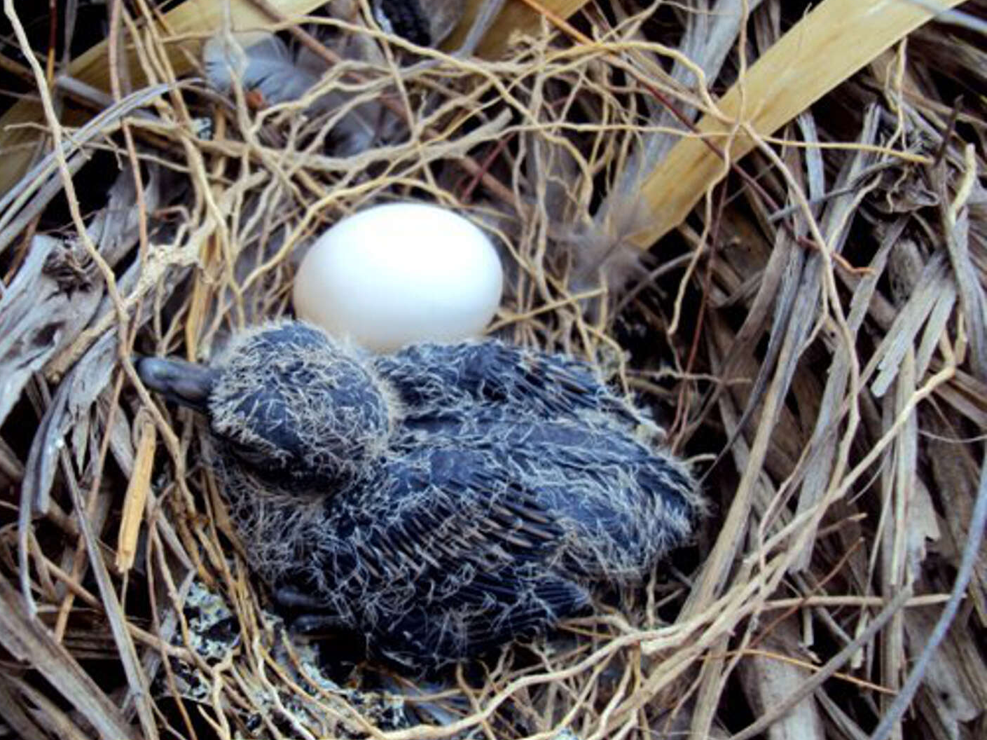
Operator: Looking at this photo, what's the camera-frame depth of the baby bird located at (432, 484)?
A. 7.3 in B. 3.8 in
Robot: A. 7.3 in
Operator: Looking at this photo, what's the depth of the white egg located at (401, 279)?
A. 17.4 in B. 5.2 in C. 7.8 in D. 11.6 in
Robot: C. 7.8 in
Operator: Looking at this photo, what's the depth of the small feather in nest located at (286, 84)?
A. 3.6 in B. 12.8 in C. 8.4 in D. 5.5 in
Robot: C. 8.4 in
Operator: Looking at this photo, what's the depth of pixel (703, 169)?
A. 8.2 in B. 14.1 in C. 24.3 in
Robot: A. 8.2 in
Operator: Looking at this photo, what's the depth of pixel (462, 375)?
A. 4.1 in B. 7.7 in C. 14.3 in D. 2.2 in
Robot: B. 7.7 in
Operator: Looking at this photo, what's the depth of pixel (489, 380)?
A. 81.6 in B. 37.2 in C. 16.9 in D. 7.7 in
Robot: D. 7.7 in
